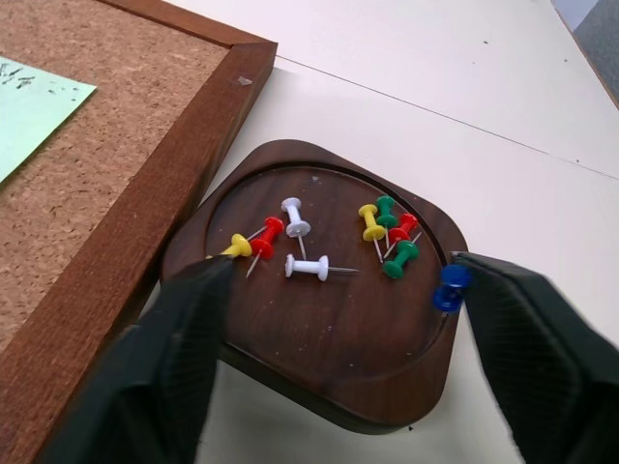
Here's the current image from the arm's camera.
what is distance of the point at (53, 82) to the camera
I need it in cm.
Maybe 13.8 cm.

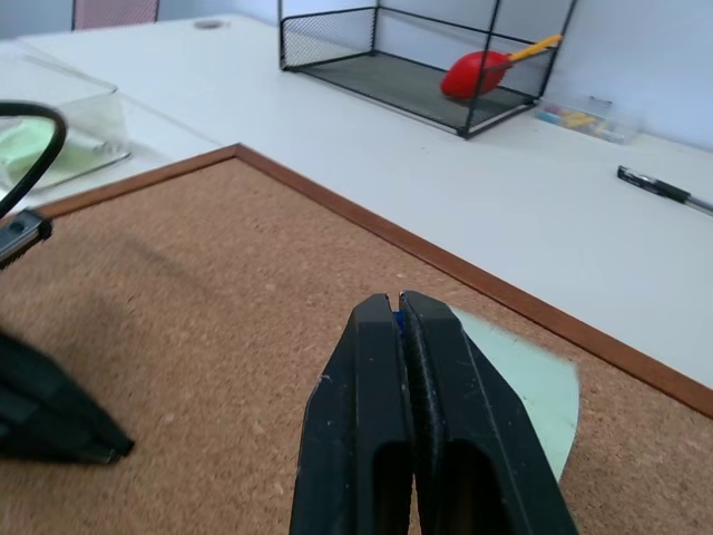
what is distance of the point at (68, 311) to the camera
I need it in cm.
Maybe 21.4 cm.

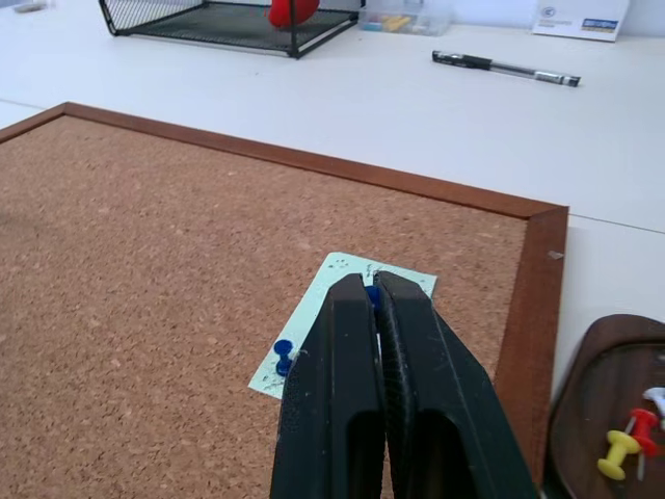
what is distance of the blue pushpin @ (282, 357) to the camera
I need it in cm.
Maybe 14.4 cm.

